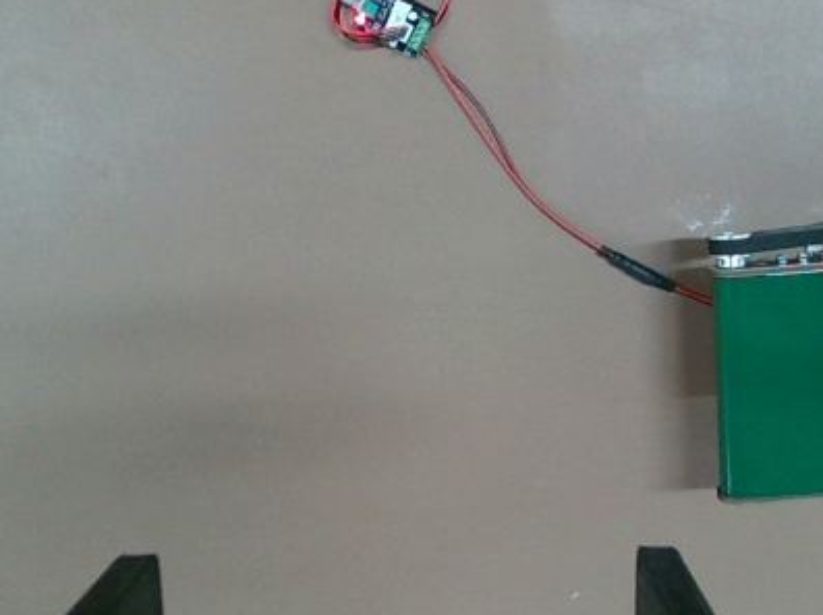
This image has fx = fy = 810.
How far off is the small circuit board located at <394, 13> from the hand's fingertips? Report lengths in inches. 17.7
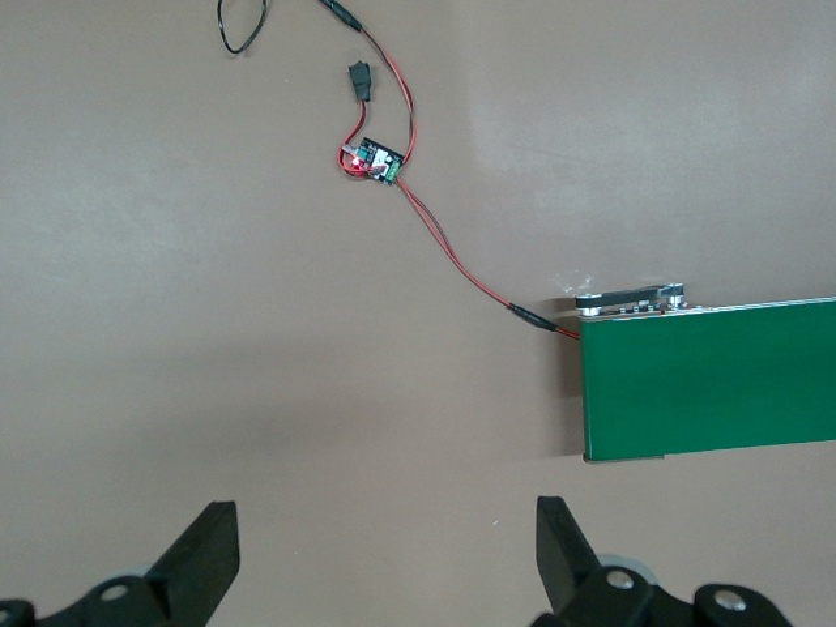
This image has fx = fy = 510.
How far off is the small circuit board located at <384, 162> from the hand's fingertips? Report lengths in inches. 17.6
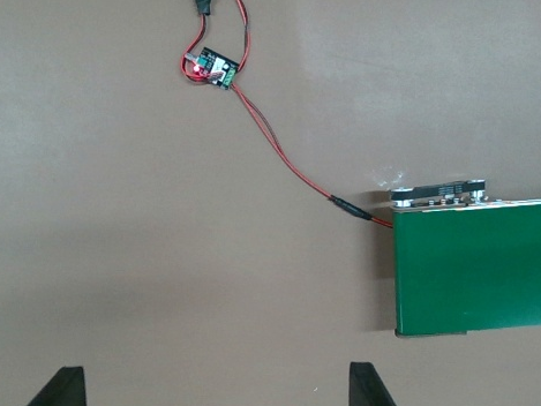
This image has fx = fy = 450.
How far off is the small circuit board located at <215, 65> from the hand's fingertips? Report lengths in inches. 17.7
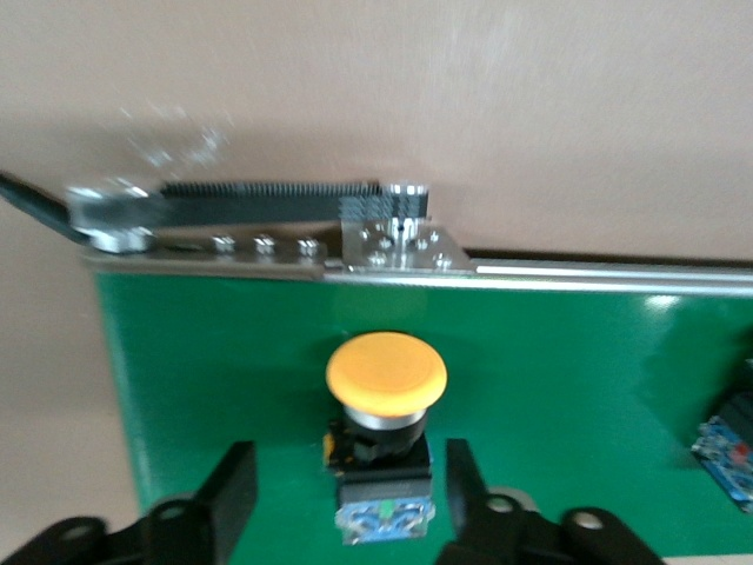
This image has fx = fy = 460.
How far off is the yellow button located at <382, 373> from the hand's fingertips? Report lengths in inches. 1.4
